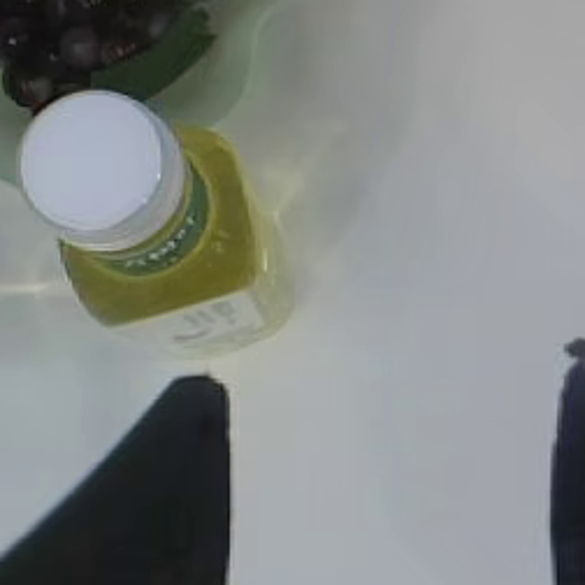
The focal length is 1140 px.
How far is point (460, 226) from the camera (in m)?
0.495
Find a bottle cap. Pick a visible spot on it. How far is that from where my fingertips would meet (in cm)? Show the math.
Where the fingertips would meet: pixel (391, 455), depth ≈ 12.0 cm
Bottle cap: pixel (103, 168), depth ≈ 29.4 cm
Ahead = object depth − fingertip depth = 29.4 − 12.0 = 17.4 cm
Right of the fingertips ≈ -7.1 cm
Down from the fingertips ≈ -2.8 cm
Distance = √(ahead² + right² + down²) = √(17.4² + (-7.1)² + (-2.8)²) = 19.0 cm
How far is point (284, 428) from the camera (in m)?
0.474
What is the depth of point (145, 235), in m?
0.308
